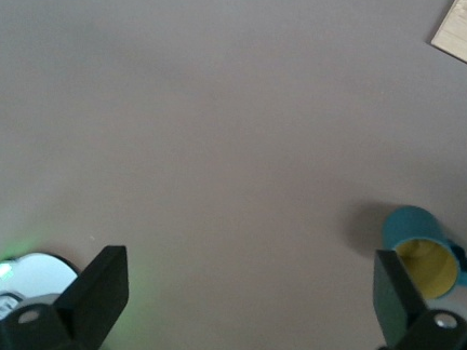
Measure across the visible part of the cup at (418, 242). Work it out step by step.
Real size ≈ 11.4 cm
Opposite edges: (393, 211), (454, 287)
Size in the image = √((454 - 393)² + (287 - 211)²) = 97 px
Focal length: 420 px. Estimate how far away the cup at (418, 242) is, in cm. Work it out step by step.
Depth = focal length × real size / size in the image = 420 × 11.4 / 97 = 49.4 cm
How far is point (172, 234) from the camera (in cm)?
63.2
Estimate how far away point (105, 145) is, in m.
0.626
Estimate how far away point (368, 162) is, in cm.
55.9
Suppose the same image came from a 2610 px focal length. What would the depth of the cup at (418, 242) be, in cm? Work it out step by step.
Depth = focal length × real size / size in the image = 2610 × 11.4 / 97 = 306.7 cm
